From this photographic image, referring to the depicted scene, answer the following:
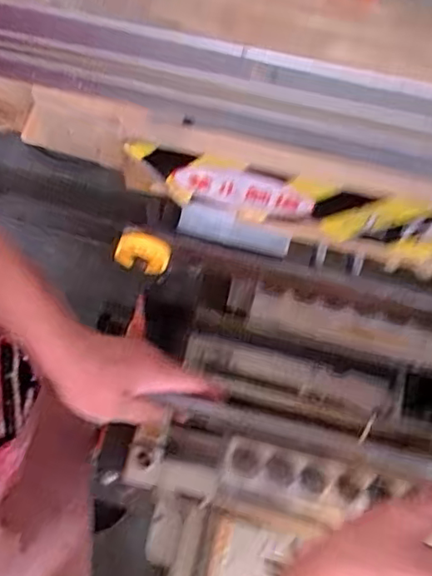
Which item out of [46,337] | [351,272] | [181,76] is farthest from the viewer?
[351,272]

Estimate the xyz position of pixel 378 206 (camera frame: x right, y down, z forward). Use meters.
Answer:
(0.112, -0.059, 0.416)

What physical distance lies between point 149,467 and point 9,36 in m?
0.350

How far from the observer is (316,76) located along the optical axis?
0.987 ft

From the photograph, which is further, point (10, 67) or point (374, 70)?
point (10, 67)

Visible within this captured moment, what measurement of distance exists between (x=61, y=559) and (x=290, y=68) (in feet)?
2.008

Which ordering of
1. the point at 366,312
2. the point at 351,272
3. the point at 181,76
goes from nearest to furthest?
the point at 181,76, the point at 351,272, the point at 366,312

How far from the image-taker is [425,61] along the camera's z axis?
0.293 m

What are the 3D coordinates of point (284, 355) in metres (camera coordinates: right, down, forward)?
(0.106, 0.105, 0.961)

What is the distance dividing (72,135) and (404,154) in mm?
522

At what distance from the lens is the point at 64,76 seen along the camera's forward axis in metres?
0.335

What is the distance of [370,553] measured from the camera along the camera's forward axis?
33.6 cm

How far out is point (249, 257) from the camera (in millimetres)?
519

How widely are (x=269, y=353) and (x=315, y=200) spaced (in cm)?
56.0

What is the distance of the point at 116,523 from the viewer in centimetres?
125.7

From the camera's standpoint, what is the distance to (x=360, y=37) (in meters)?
0.289

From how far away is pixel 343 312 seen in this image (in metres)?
0.638

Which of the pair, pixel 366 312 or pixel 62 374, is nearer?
pixel 62 374

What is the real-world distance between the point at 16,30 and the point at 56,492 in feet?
1.792

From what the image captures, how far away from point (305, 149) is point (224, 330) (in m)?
0.578

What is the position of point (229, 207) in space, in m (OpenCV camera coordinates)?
(0.009, -0.064, 0.456)

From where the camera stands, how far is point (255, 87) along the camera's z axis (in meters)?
0.320

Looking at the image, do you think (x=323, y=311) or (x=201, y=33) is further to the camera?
(x=323, y=311)
